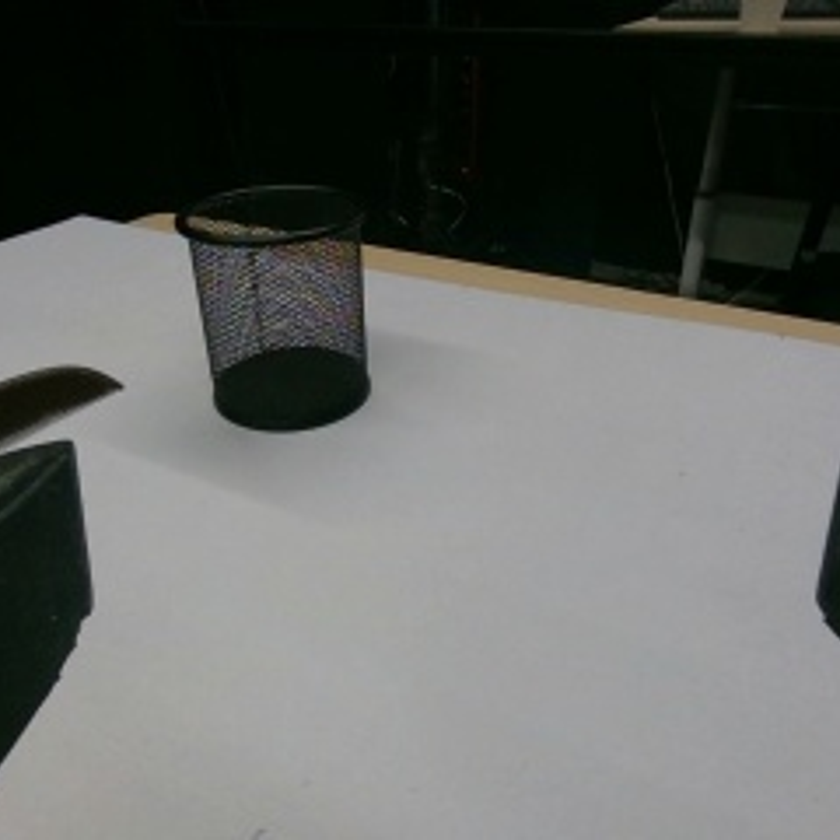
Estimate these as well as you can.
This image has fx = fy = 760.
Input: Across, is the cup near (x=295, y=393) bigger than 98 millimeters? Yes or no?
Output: No.
